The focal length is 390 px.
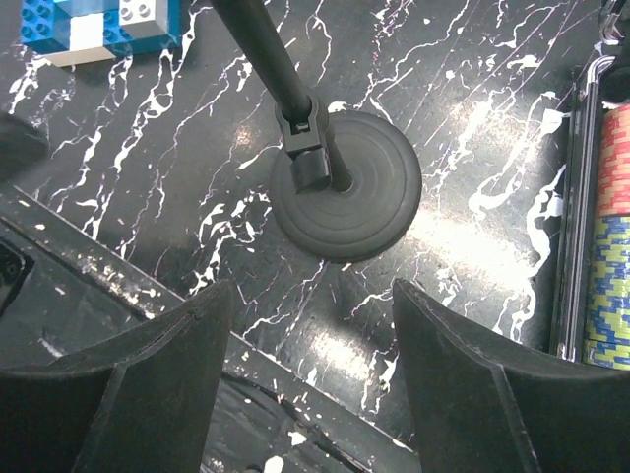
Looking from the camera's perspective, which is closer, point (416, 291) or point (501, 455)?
point (501, 455)

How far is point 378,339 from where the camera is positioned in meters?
0.28

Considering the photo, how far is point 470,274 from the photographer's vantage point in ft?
0.90

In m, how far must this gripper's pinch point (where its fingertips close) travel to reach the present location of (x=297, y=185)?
0.04

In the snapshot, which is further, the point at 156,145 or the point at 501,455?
the point at 156,145

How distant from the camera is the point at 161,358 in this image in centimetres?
8.3

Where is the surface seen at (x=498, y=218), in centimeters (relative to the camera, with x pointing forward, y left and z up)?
(27.5, -13.1, 1.6)

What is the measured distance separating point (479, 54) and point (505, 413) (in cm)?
29.8

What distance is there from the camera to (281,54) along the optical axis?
118 millimetres

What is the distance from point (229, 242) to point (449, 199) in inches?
6.83

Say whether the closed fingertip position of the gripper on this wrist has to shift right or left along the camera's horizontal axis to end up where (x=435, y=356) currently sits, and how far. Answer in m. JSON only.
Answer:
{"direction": "right", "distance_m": 0.032}

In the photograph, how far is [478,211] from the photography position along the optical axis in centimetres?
27.8

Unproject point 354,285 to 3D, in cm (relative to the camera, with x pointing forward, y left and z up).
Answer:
(29.0, -2.9, -3.4)

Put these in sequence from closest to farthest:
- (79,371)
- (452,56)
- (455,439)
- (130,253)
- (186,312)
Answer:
(79,371), (455,439), (186,312), (452,56), (130,253)

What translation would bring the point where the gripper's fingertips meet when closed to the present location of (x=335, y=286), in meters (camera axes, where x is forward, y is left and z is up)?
(0.143, -0.016, -0.015)

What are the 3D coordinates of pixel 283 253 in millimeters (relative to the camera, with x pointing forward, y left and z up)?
(304, 25, -10)

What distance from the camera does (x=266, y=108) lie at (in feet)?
1.05

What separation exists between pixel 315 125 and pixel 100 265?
0.916 ft

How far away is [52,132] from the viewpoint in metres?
0.36

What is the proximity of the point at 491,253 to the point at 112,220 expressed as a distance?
1.023 feet

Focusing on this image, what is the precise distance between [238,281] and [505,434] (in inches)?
10.34

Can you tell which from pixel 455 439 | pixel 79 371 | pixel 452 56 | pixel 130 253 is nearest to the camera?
pixel 79 371

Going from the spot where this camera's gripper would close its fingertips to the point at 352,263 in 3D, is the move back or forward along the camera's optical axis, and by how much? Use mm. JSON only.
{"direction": "forward", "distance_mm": 141}

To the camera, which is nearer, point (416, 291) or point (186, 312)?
point (186, 312)

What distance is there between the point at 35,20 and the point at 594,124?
440 millimetres

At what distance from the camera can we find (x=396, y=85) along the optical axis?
30.0 cm

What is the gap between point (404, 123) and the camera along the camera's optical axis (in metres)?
0.30
